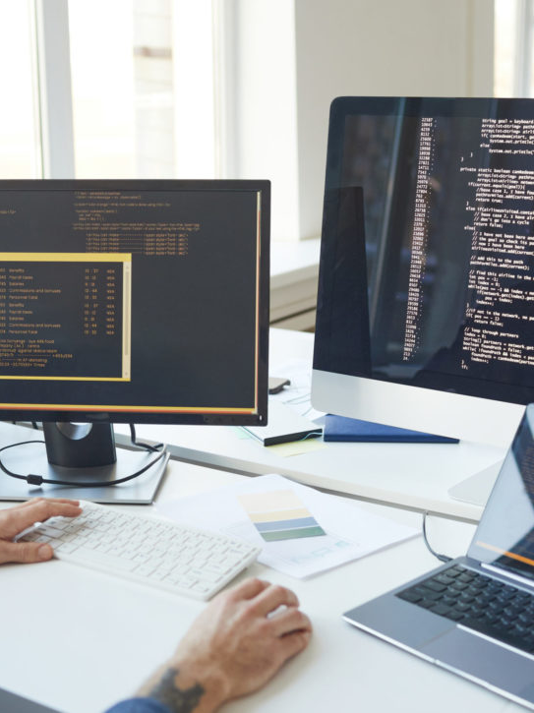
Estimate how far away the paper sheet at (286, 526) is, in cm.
124.3
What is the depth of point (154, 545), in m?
1.150
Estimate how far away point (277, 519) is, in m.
1.263
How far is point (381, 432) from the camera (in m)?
1.543
